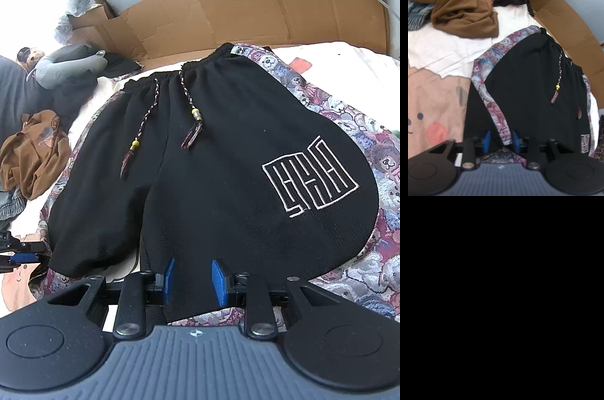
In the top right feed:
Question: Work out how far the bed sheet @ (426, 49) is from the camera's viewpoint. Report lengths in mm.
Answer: 146mm.

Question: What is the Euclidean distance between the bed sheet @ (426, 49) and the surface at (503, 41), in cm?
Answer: 17.7cm.

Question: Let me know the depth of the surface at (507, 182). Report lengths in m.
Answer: 0.043m.

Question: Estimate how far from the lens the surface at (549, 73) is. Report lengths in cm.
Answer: 32.2cm.

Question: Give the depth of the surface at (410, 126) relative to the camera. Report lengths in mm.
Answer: 107mm.

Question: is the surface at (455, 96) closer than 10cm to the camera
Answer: Nope.

